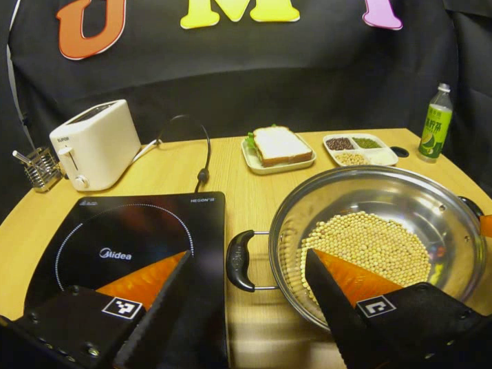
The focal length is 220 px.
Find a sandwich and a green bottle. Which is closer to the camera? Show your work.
Sandwich: at (281, 149), depth ≈ 42.9 cm
Green bottle: at (437, 122), depth ≈ 33.2 cm
Depths: 33.2 < 42.9
Closer to the camera: green bottle
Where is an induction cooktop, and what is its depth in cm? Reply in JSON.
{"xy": [122, 233], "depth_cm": 22.9}
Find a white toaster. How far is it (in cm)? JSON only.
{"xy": [94, 140], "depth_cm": 34.1}
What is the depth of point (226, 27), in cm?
49.2
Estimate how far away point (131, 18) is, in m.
0.429
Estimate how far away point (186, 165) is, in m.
0.466
